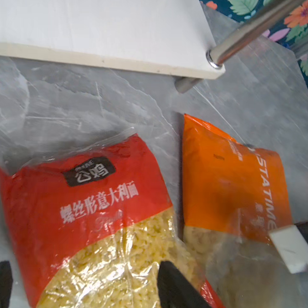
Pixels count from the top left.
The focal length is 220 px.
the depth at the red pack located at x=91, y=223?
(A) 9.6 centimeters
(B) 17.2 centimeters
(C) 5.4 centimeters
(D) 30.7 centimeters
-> B
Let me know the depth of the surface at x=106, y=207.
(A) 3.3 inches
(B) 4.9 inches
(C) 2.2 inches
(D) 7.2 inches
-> D
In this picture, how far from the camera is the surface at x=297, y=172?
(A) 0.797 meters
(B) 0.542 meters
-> B
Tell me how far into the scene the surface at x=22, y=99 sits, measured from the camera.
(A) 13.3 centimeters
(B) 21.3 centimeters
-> B
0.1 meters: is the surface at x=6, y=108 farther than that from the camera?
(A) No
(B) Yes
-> B
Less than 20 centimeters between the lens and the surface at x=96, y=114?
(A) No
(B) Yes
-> A
